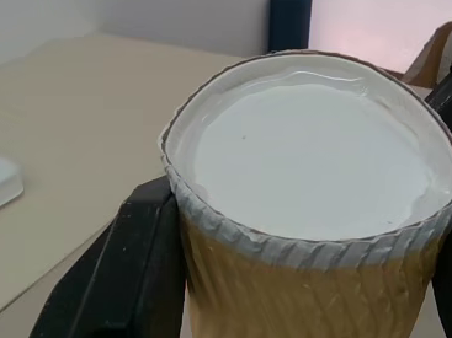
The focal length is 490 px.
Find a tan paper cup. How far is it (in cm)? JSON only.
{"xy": [314, 172], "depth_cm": 8.6}
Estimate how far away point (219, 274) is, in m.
0.079
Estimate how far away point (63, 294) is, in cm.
6.4
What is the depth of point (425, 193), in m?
0.082
